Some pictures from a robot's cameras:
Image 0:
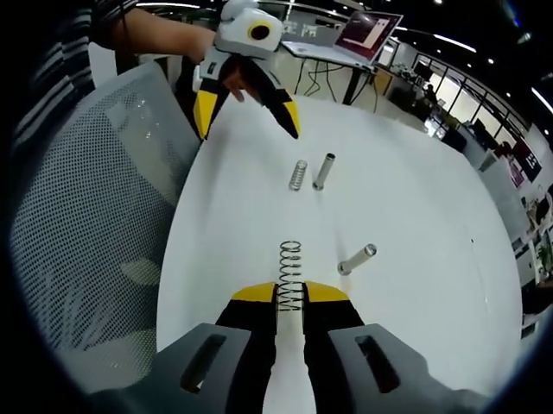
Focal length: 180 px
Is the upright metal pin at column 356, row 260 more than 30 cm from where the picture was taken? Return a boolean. False
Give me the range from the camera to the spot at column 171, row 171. Maybe 22.3 cm.
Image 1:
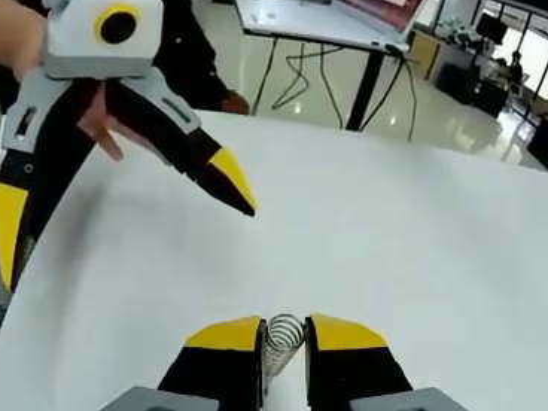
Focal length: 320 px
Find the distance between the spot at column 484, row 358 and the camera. 20.8 cm from the camera.
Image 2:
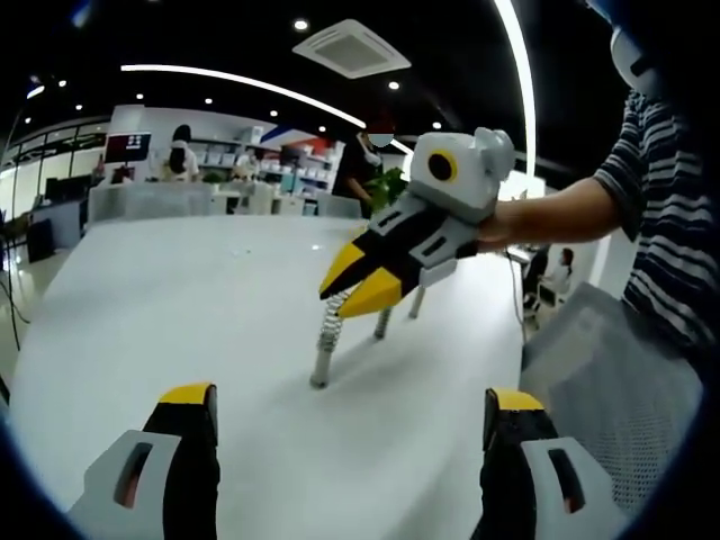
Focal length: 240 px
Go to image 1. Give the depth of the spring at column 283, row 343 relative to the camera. Depth: 12.0 cm.
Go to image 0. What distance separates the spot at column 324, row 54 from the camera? The depth is 40.9 cm.
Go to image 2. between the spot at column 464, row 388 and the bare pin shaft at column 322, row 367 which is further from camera The spot at column 464, row 388 is farther.
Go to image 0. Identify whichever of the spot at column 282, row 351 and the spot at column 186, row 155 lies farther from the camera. I think the spot at column 186, row 155.
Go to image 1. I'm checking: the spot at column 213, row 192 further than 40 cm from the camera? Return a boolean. False
